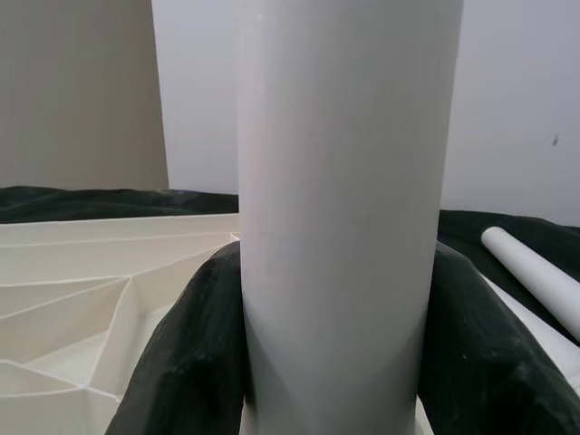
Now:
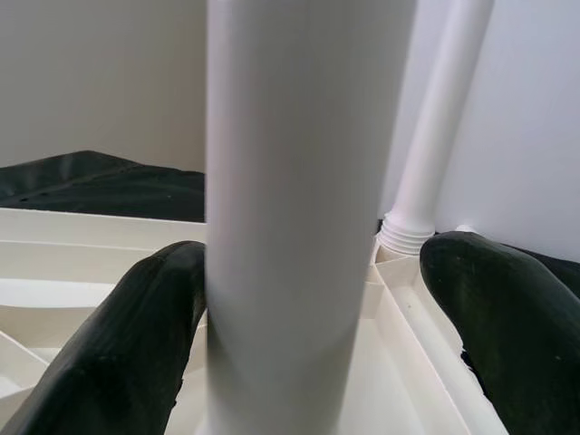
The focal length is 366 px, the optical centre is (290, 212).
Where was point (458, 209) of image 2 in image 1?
hidden
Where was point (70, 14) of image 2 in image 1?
out of view
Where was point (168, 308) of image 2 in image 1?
on the gripper
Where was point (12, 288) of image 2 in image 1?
out of view
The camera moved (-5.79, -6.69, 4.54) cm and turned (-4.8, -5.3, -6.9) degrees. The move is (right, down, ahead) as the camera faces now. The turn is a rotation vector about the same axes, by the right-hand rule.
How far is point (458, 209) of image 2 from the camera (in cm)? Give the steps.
Same point in image 1: hidden, so can't triangulate
Estimated depth ≈ 41.0 cm
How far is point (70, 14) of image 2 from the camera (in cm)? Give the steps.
Same point in image 1: out of view, so can't triangulate
Estimated depth ≈ 78.5 cm
